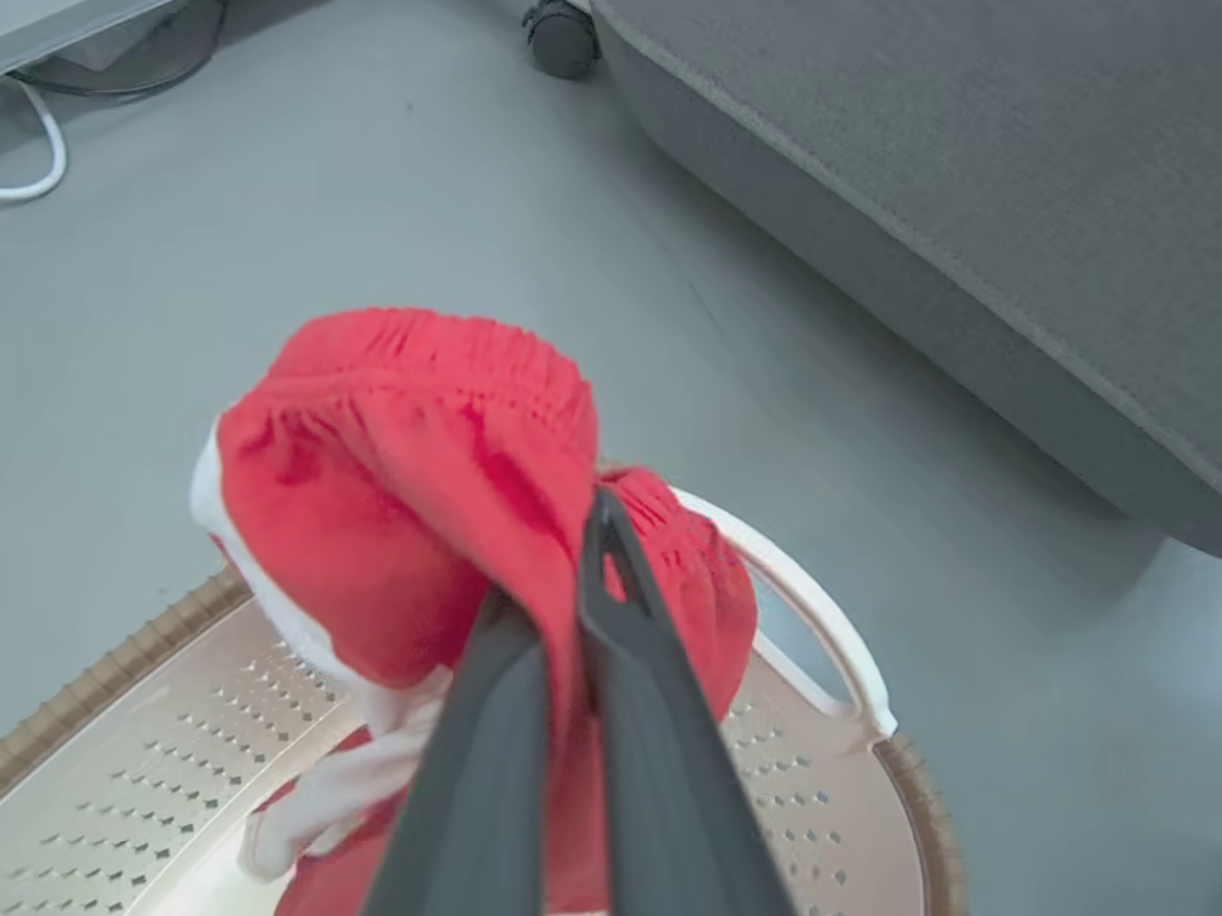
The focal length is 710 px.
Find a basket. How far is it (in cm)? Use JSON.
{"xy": [56, 889], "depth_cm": 23.1}
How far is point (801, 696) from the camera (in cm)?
23.2
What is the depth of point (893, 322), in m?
0.422
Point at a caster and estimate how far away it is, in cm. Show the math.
Location: (562, 33)
Edge pixels: (524, 15), (594, 61)
Span in the image = sqrt((594 - 524)**2 + (61 - 15)**2) = 84 px
Actual span ~ 6.2 cm
Distance = focal length * actual span / span in the image = 710 * 6.2 / 84 = 52.4 cm
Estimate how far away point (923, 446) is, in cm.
45.2
